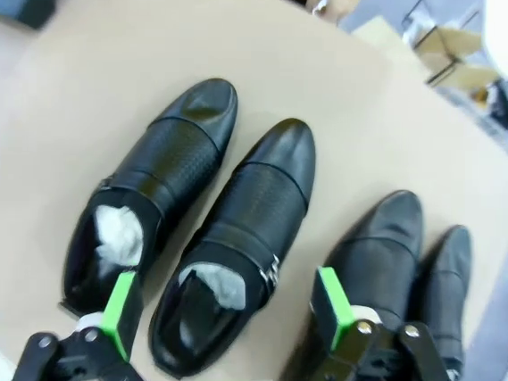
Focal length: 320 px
Pulling a string tight with the corner shoe at pixel <134, 211> as the anchor and the black shoe at pixel <374, 261> as the far end, which way does it stretch in the image, left or right? Return JSON.
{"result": "right"}

A card covers exactly one half of the image, left or right. Which half must it be if the black shoe at pixel <374, 261> is hidden? Return JSON.
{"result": "right"}

